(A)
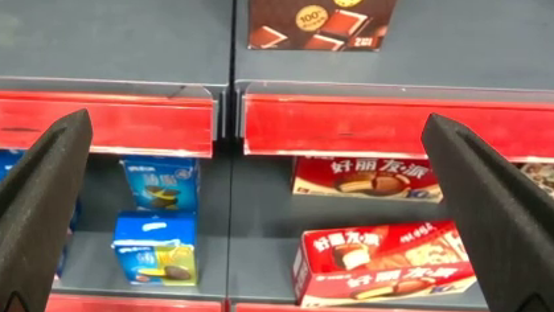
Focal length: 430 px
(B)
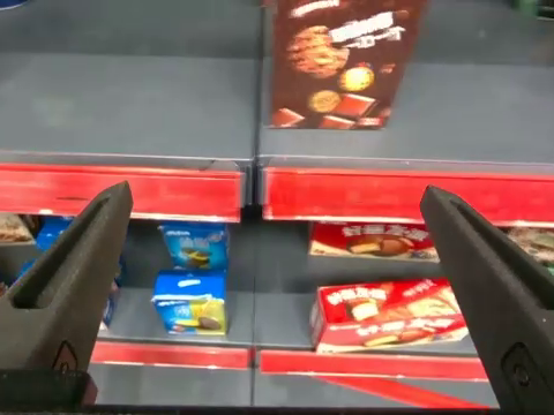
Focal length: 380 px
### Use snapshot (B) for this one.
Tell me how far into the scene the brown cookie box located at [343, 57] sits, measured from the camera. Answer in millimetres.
266 mm

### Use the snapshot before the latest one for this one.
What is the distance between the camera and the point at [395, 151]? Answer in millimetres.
316 mm

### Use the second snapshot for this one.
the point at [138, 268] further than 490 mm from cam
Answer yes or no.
Yes

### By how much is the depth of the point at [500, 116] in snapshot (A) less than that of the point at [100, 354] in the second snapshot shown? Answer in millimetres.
276 mm

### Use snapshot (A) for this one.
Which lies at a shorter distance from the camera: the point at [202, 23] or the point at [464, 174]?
The point at [464, 174]

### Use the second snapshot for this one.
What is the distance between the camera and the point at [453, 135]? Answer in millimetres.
318 mm

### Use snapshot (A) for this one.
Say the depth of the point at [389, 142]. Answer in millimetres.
311 mm

